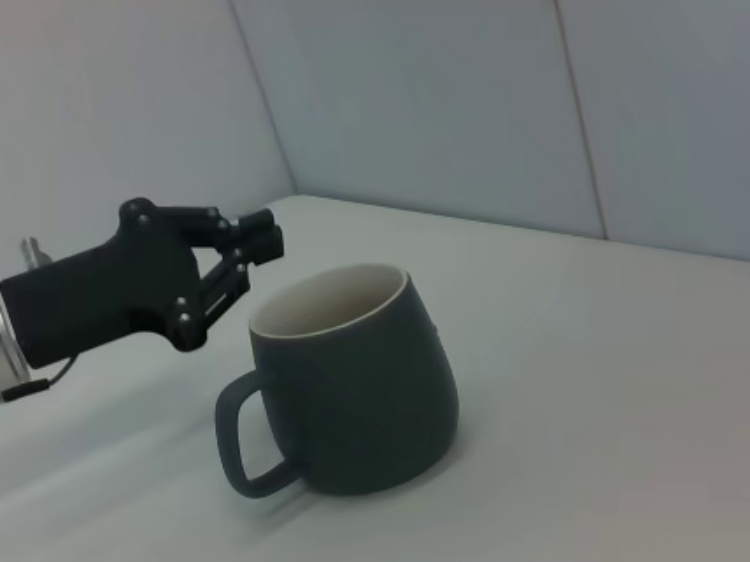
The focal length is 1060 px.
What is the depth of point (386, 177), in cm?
86.8
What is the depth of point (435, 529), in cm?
46.0
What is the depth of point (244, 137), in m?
0.986
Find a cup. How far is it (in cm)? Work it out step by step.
Location: (351, 380)
Endpoints: (216, 415), (448, 357)
Size in pixels = sqrt((448 - 216)**2 + (415 - 357)**2) = 239 px
True size ~ 11.4 cm
Distance from the camera = focal length * true size / size in pixels = 1060 * 11.4 / 239 = 50.6 cm
